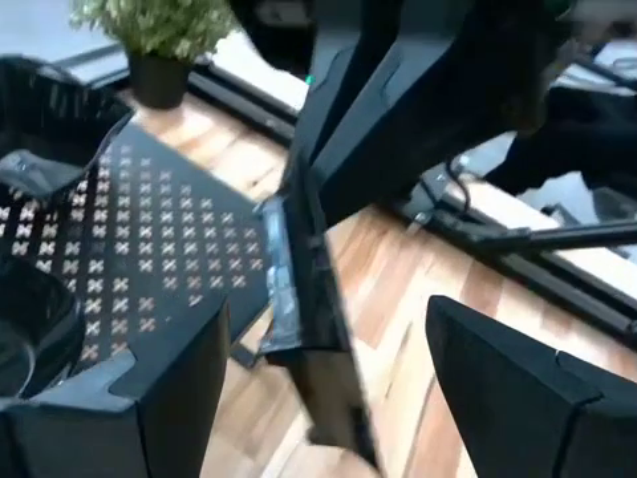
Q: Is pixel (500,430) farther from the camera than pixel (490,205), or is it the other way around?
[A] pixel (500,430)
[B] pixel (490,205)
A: [B]
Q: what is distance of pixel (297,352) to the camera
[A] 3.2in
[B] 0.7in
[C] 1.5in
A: [A]
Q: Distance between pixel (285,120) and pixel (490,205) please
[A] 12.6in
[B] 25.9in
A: [A]
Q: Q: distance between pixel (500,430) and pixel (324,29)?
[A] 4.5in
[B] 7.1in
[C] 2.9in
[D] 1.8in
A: [A]
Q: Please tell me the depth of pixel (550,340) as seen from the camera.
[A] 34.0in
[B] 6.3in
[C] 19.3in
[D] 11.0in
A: [C]
